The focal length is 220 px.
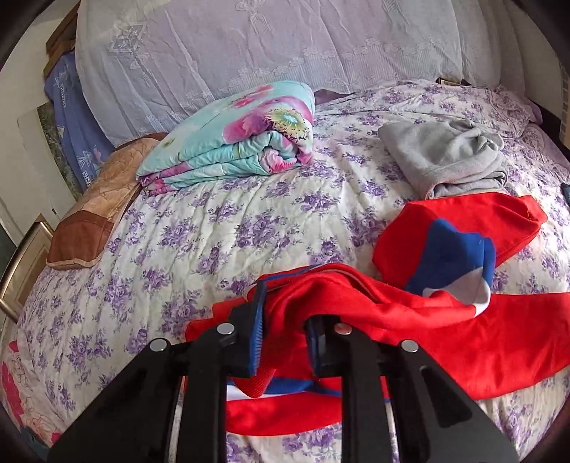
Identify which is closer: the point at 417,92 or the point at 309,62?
the point at 417,92

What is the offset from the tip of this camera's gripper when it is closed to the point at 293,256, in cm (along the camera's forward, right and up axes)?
(13.4, 1.3, 0.8)

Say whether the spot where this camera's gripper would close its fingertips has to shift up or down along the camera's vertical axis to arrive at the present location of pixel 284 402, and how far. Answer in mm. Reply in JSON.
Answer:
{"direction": "down", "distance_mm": 102}

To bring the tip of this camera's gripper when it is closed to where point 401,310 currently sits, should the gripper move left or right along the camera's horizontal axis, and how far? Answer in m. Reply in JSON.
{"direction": "right", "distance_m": 0.060}

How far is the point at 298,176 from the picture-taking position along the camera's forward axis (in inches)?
15.04

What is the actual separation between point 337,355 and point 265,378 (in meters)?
0.065

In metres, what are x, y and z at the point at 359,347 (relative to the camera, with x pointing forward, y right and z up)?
(0.064, 0.026, -0.038)

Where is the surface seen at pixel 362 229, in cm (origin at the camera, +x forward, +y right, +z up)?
(28.1, 10.6, 0.6)

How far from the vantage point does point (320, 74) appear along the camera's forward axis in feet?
1.978

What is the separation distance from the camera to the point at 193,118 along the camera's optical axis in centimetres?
56.9

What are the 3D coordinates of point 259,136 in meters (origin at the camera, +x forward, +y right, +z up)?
(0.387, -0.044, 0.186)

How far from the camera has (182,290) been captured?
265mm

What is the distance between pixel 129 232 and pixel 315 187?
1.277 feet

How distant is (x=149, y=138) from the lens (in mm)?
651

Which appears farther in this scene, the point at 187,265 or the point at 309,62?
the point at 309,62

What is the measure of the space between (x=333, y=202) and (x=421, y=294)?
0.191 metres

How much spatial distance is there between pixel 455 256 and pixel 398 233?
3.02 inches

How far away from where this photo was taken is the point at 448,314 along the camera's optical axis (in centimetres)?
10.4

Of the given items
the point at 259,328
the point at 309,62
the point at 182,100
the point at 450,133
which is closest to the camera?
the point at 259,328

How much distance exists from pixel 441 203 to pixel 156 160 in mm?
594

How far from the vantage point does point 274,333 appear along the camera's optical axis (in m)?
0.096

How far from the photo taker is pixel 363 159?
0.407 meters

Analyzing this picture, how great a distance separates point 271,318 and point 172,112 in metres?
0.907

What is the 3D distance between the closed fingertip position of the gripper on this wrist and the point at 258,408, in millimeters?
111

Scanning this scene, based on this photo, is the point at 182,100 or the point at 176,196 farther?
the point at 182,100

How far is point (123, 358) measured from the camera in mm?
195

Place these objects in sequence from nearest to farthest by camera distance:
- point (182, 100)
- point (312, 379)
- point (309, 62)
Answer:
1. point (312, 379)
2. point (309, 62)
3. point (182, 100)
